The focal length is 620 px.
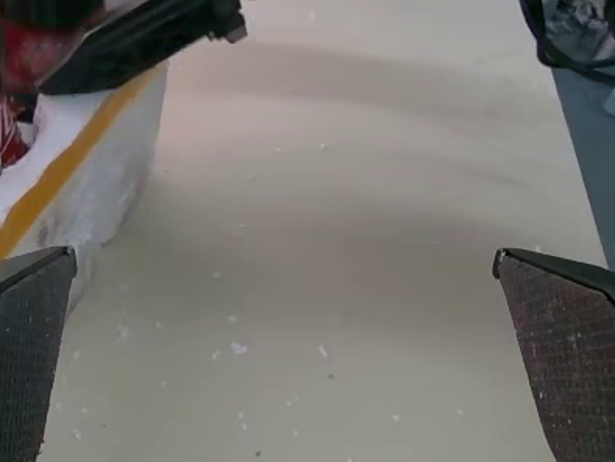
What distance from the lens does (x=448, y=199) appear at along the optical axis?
0.382m

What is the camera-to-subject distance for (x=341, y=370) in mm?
286

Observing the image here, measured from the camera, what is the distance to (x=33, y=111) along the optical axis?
0.234 m

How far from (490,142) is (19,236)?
0.326 m

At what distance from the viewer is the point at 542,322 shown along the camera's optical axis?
9.4 centimetres

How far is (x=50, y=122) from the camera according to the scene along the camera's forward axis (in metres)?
0.224

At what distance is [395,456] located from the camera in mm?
262

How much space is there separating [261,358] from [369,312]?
6.1 cm

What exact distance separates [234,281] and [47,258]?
221mm

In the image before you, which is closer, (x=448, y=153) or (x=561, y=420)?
(x=561, y=420)

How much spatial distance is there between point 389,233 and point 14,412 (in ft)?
0.961

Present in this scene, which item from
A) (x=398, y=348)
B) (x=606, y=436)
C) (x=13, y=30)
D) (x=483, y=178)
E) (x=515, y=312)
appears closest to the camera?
(x=606, y=436)

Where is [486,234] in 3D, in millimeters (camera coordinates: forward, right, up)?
(366, 101, -2)

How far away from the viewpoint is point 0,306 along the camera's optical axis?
69 mm

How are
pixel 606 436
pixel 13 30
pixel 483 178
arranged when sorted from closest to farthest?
pixel 606 436 < pixel 13 30 < pixel 483 178

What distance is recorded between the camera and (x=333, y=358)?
0.289 m

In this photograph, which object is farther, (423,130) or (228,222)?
(423,130)

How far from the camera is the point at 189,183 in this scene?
0.349 meters

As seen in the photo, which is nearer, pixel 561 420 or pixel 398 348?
pixel 561 420

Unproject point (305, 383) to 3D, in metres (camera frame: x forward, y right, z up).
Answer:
(0.278, -0.001, -0.068)

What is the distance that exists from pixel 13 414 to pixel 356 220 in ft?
0.956

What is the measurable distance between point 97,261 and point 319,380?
122 millimetres

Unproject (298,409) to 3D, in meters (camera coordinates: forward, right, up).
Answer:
(0.268, -0.004, -0.077)
